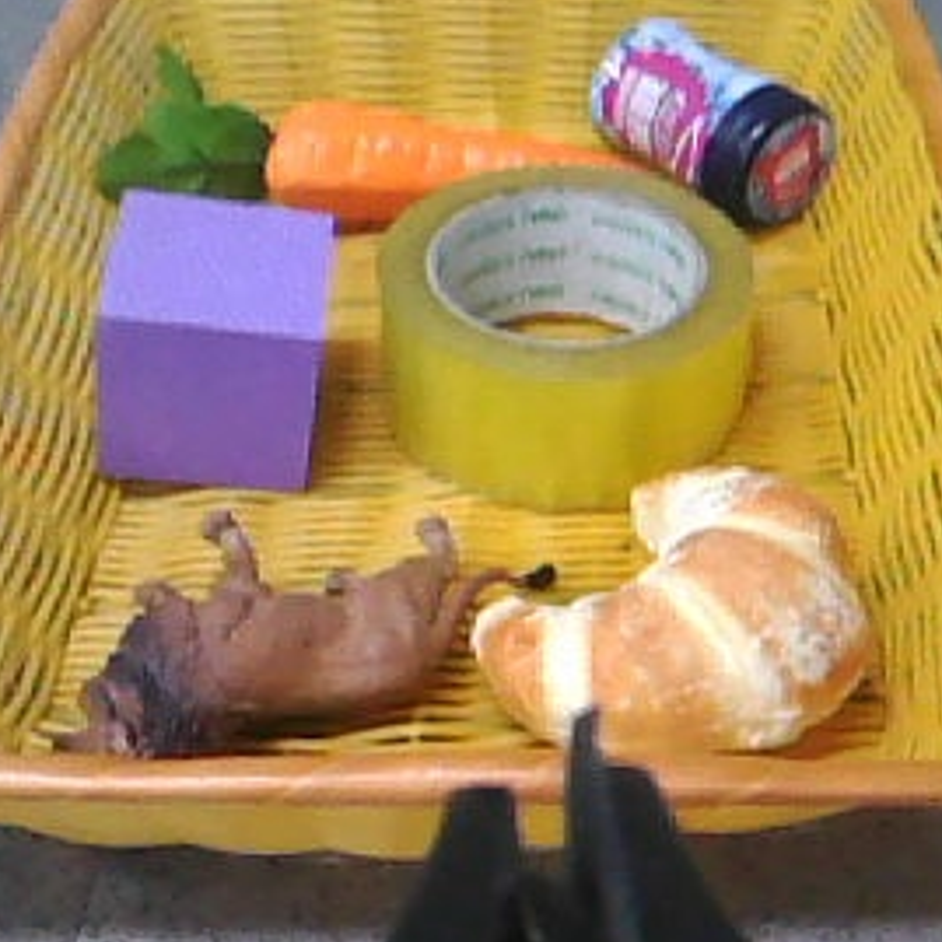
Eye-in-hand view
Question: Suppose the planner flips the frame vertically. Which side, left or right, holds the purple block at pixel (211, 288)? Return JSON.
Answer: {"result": "left"}

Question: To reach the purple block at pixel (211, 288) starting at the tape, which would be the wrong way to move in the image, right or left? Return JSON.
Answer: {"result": "right"}

